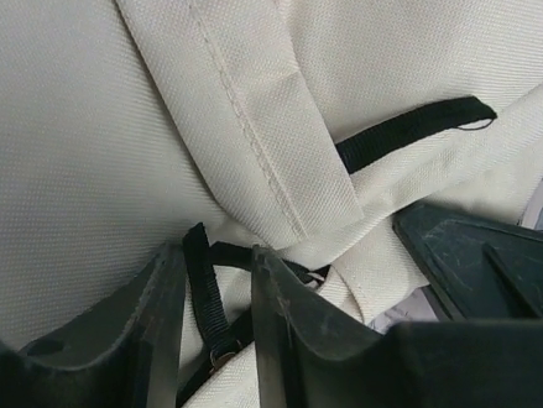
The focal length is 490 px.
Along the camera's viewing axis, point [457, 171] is 17.5 cm out.
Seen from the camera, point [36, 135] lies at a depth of 11.3 cm.
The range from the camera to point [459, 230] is 19.2 cm.
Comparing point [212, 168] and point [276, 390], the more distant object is point [212, 168].
